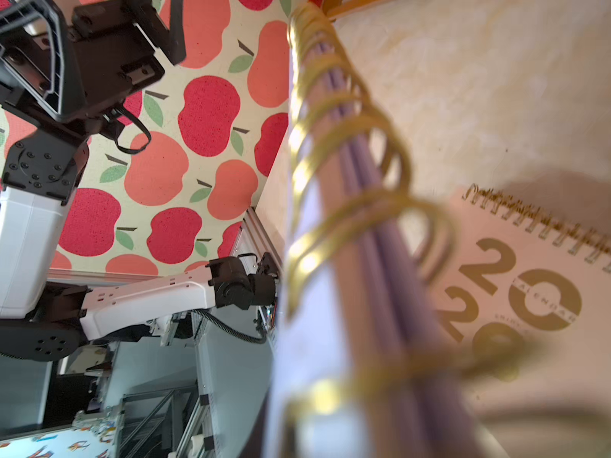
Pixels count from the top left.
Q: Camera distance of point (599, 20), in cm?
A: approx. 22.1 cm
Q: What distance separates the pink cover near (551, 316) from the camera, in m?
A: approx. 0.167 m
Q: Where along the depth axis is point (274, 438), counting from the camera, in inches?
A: approx. 2.5 in
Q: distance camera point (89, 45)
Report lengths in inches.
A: approx. 7.3 in
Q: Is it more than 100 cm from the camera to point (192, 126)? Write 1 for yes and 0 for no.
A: 0
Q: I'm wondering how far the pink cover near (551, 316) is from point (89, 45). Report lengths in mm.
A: approx. 364 mm
